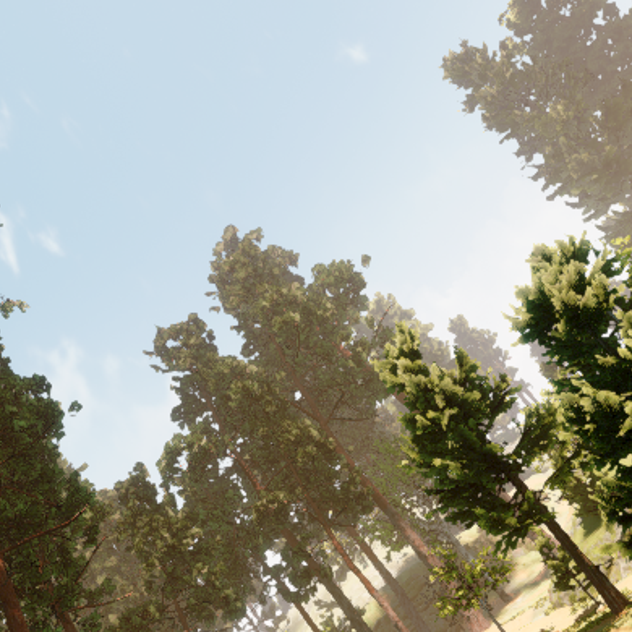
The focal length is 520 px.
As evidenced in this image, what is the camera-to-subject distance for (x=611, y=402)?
6340 mm

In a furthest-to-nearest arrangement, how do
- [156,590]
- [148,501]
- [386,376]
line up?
[148,501] > [156,590] > [386,376]

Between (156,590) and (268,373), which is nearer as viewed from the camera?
(156,590)

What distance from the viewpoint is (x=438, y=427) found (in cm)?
1728

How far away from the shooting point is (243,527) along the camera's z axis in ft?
130

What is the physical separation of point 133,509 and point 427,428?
26.9 meters

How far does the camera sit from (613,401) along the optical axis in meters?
6.31

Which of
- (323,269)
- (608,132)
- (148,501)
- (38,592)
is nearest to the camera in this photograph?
(38,592)

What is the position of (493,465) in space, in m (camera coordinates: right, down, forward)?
(5.65, 4.92, 16.50)

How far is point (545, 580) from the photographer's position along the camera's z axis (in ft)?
123

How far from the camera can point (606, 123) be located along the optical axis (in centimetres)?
7583

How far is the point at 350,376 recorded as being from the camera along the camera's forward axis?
51.1 meters

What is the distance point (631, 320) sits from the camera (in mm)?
6708

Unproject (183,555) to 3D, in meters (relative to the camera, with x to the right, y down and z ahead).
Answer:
(-9.06, 16.48, 33.33)

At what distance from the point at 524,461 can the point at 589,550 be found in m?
13.0

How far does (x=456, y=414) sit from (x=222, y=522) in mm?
27196

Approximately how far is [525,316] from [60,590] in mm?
25567

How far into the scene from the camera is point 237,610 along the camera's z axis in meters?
31.0

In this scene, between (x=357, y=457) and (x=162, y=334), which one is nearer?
(x=162, y=334)

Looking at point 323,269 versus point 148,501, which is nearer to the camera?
point 148,501

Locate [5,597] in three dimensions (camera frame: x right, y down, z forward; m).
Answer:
(-12.10, 11.00, 18.43)

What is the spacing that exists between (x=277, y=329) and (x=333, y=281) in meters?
11.9

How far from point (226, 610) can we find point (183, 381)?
19901 mm
